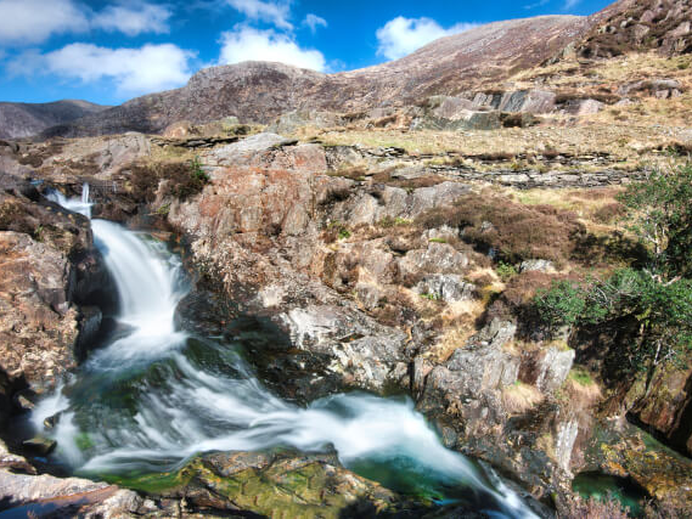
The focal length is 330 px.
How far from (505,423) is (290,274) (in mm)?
9426

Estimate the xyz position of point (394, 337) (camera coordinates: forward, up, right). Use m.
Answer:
(12.03, -2.85, 1.77)

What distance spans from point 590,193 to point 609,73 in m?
27.6

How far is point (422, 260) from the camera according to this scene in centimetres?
1412

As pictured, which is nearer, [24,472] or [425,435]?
[24,472]

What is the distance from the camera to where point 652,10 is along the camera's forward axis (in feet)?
138

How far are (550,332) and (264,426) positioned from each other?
8849 millimetres

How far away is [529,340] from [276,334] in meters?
8.44

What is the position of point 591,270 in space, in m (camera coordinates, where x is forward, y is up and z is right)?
(11.75, -0.38, 8.60)

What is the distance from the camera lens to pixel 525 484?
8.23 metres

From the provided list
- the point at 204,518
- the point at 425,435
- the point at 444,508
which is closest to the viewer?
the point at 204,518

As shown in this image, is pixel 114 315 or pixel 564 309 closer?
pixel 564 309

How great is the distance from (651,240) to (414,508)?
11.3m

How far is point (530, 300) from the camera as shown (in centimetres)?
1048

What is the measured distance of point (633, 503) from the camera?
319 inches

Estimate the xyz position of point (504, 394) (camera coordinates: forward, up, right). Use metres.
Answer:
(9.50, -3.86, 4.51)

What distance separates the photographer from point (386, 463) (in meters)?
8.48

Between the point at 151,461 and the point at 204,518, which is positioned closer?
the point at 204,518

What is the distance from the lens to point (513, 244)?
13.6 meters

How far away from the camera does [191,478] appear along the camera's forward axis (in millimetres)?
6553

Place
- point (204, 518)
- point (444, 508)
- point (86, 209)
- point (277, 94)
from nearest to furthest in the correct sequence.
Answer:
point (204, 518), point (444, 508), point (86, 209), point (277, 94)

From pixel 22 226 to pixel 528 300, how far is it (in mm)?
17058

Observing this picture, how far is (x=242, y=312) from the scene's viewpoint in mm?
12918
